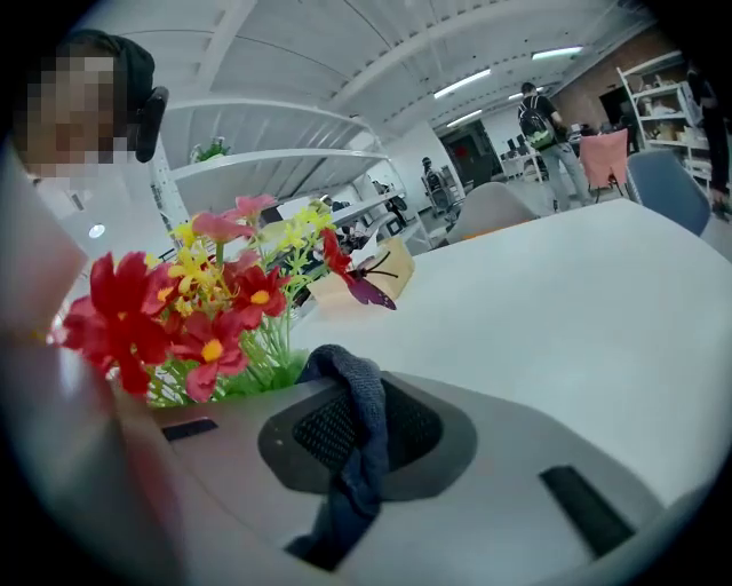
From where this photo was taken, how far away is the dark blue-grey cloth? Tell me briefly. Roughly 8.2 centimeters.
Could you work out the distance between the spot at (345, 164) and the spot at (474, 301)? Tell me briefly. 159.3 centimeters or so.
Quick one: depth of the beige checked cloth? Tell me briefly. I can't see the beige checked cloth here.
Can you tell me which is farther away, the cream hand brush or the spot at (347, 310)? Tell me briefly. There isn't a cream hand brush in this view.
Depth of the spot at (320, 181) from the viewer? Tell me briefly. 138.7 centimeters, roughly.
